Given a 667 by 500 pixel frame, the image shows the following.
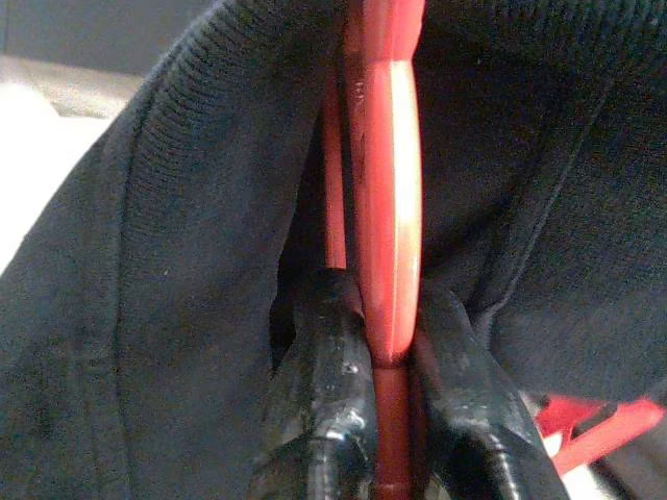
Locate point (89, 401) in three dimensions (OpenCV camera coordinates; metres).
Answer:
(-0.065, 0.039, 0.109)

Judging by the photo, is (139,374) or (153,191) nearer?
(153,191)

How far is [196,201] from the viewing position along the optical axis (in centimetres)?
9.1

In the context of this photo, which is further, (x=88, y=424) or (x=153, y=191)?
(x=88, y=424)

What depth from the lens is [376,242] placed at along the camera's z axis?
6.4cm

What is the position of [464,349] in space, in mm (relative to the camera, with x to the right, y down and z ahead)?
(20, 15, 65)

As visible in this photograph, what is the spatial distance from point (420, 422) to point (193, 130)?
64mm

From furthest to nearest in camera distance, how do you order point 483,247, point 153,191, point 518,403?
point 483,247
point 153,191
point 518,403

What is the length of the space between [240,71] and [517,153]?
0.204 ft

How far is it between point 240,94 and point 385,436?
66 mm

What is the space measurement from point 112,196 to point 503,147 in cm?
8.4

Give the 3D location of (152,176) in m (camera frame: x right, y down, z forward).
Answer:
(-0.036, -0.015, 0.083)

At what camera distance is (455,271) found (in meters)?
0.113

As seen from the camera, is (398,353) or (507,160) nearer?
(398,353)

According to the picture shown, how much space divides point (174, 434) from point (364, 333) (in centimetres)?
8.1

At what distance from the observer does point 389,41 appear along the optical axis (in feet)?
0.193

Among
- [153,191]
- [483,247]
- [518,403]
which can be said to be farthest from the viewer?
[483,247]

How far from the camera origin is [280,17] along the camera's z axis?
6.6cm

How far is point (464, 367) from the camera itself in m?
0.063

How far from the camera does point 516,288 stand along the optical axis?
11.0cm

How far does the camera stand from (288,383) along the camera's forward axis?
6.2cm

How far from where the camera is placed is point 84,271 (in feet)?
0.314
